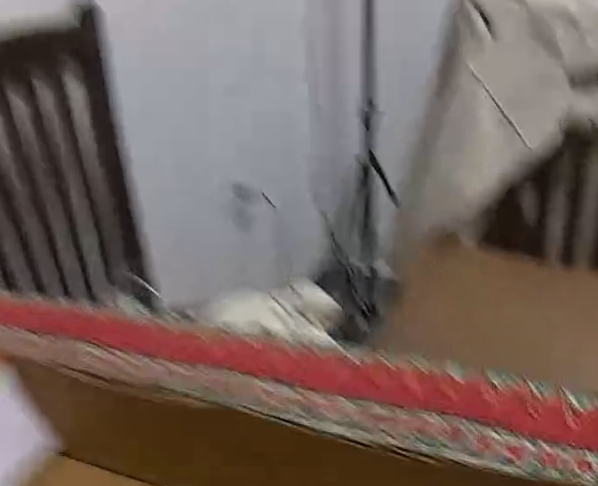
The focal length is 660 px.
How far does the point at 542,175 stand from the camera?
962 mm

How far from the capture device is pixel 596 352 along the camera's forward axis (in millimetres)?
783

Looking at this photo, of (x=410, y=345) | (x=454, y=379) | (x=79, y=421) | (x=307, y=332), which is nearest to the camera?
(x=79, y=421)

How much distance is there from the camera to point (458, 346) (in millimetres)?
815

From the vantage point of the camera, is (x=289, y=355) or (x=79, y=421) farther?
(x=289, y=355)

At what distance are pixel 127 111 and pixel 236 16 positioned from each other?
335mm

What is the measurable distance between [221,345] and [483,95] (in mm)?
643

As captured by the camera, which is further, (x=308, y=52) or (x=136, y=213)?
(x=308, y=52)

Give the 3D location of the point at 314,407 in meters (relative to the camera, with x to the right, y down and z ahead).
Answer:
(0.009, 0.095, 0.374)

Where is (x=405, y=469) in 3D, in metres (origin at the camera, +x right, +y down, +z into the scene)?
(0.043, 0.091, 0.254)

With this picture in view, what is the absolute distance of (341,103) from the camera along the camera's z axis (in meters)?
1.593

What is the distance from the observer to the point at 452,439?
1.111 feet

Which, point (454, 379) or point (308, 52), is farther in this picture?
point (308, 52)

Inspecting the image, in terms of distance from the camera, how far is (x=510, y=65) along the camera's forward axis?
2.950ft

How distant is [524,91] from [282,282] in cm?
95.2

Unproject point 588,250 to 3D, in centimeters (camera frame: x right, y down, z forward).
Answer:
(44.4, -0.2, 96.2)

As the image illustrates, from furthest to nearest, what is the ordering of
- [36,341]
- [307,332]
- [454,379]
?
1. [307,332]
2. [36,341]
3. [454,379]

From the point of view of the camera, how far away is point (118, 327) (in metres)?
0.477

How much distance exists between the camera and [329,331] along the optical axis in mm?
958

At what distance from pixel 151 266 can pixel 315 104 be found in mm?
593

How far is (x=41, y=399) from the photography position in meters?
0.343

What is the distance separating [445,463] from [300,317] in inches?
27.13

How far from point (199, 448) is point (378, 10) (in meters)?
1.370
